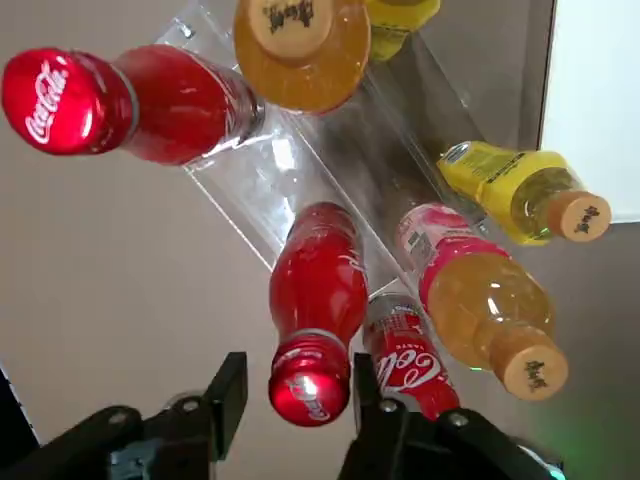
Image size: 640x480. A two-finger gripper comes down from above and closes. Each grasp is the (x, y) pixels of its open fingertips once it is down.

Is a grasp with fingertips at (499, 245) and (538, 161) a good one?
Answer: No

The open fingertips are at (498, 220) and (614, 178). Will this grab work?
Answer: Yes

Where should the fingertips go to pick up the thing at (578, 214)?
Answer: [[521, 252], [572, 158]]

